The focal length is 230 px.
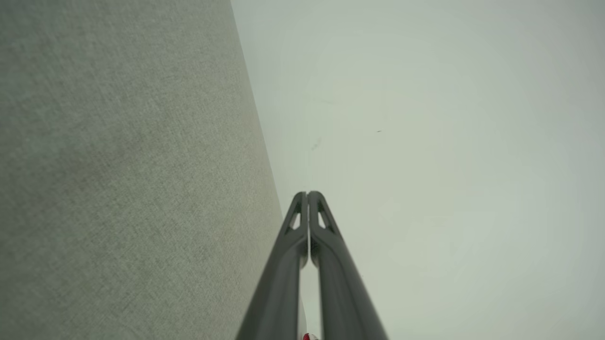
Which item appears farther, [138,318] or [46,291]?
[138,318]

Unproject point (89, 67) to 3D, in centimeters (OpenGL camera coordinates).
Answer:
(-9.7, 4.3, -10.3)

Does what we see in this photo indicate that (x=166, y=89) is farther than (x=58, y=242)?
Yes

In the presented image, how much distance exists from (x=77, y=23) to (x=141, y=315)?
15.1cm

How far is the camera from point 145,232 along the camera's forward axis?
13.2 cm

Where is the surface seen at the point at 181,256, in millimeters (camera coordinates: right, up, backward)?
(-81, -64, -157)

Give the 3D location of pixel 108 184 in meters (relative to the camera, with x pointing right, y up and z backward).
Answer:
(-0.093, -0.011, -0.110)

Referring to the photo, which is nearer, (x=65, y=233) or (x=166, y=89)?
(x=65, y=233)

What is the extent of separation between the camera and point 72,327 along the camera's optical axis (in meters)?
0.093

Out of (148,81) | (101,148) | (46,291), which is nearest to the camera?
(46,291)

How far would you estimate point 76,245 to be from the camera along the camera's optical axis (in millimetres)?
99

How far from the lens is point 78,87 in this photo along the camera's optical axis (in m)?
0.099

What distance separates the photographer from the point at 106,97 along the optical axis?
111mm

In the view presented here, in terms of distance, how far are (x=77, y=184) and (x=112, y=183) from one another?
0.015 meters

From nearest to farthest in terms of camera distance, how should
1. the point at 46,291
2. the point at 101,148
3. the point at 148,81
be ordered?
the point at 46,291 < the point at 101,148 < the point at 148,81

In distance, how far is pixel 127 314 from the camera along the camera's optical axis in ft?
0.391

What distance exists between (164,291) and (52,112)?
0.117 meters

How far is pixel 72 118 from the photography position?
0.315 ft

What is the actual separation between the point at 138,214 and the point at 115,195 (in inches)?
0.72

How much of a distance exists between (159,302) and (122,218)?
0.202 ft

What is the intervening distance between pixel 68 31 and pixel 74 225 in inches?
3.30

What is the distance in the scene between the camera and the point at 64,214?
95mm

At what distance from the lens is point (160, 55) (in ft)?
0.478
